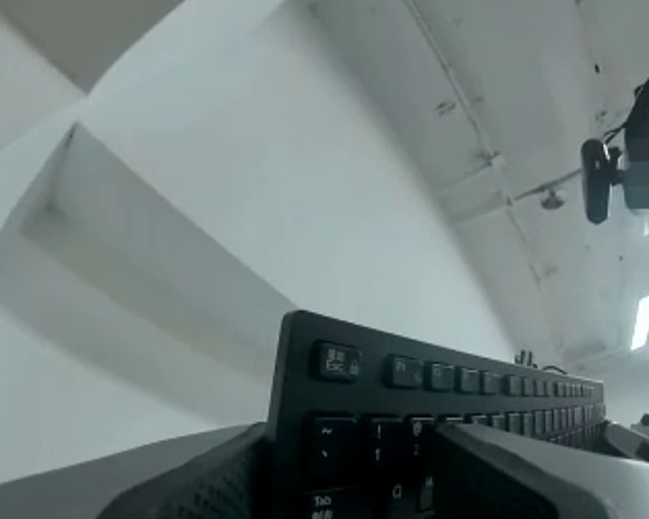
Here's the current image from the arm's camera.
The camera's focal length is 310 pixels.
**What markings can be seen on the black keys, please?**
White letters and symbols

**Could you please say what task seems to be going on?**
Gripping or handling a keyboard

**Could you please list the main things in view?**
Keyboard, gripper jaws, white walls, ceiling, light, dark ceiling-side device

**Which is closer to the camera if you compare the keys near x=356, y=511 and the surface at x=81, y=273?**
the keys near x=356, y=511

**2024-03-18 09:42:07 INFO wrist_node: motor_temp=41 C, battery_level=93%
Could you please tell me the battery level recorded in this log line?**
The recorded battery level is 93%.

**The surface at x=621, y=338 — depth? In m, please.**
3.015 m

